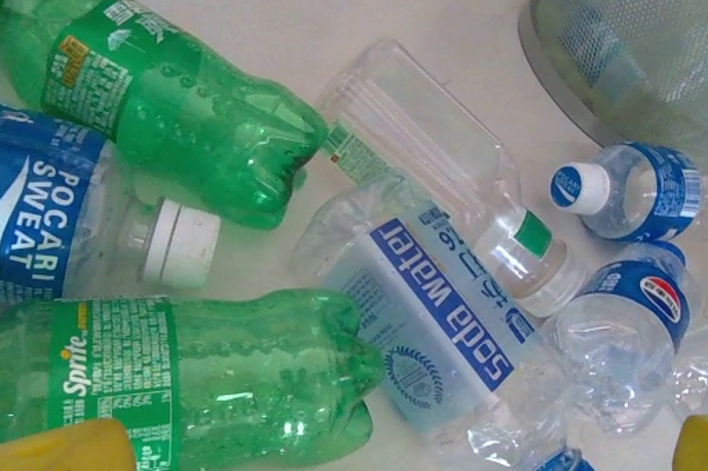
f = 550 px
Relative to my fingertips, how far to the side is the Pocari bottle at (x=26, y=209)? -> left by 108 mm
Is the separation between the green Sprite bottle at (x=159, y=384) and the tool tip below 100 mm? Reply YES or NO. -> YES
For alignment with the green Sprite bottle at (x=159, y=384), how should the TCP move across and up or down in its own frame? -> left by 65 mm, down by 26 mm
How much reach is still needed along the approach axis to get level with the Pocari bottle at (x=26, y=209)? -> ~75 mm
